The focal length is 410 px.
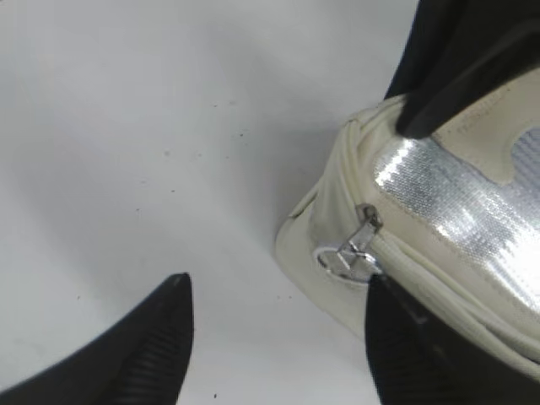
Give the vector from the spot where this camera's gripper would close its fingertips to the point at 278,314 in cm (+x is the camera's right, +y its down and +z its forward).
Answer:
(0.3, 5.4, 17.5)

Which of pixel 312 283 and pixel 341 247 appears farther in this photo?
pixel 312 283

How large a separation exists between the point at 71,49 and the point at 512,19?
344mm

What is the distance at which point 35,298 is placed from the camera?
27.4cm

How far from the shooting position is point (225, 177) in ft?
1.090

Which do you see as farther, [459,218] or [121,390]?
[459,218]

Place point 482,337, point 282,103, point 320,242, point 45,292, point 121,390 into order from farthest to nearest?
point 282,103 → point 45,292 → point 320,242 → point 482,337 → point 121,390

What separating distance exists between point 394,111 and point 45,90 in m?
0.287

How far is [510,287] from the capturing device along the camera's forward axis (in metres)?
0.175

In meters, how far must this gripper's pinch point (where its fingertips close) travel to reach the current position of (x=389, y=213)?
0.077

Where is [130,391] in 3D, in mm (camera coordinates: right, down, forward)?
(-24, 35, 72)

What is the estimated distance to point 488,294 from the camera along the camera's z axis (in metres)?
0.171

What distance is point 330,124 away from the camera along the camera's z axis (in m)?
0.369

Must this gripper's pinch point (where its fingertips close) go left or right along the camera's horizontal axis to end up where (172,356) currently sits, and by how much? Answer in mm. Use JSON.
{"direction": "left", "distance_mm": 26}

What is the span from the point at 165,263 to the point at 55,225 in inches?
3.23

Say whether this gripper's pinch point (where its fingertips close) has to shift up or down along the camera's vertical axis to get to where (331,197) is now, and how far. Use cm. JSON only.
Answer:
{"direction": "up", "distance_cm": 3.1}

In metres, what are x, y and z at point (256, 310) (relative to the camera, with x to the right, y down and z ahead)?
(-0.010, 0.086, 0.294)

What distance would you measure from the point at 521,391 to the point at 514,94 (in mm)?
189

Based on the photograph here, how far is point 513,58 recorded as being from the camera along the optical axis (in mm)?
144

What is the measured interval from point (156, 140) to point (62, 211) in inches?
3.44

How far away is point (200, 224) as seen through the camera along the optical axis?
12.33 inches

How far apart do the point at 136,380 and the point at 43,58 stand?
35.3 centimetres

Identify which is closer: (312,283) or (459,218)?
(459,218)

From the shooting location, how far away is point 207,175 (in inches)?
13.01

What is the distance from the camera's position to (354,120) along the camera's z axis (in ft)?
0.587

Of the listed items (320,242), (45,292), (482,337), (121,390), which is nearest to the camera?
(121,390)

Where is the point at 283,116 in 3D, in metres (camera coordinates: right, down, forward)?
(0.012, -0.064, 0.365)
